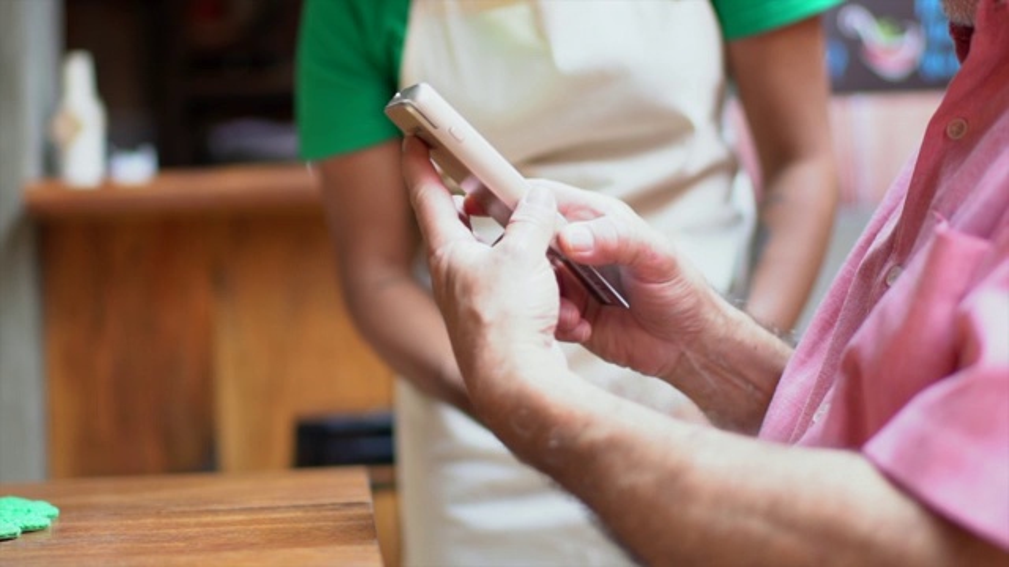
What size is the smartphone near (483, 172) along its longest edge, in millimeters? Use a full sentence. At its longest, the smartphone near (483, 172) measures roughly 150 millimeters.
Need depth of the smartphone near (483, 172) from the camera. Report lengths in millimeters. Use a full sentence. The photo places the smartphone near (483, 172) at a depth of 1078 millimeters.
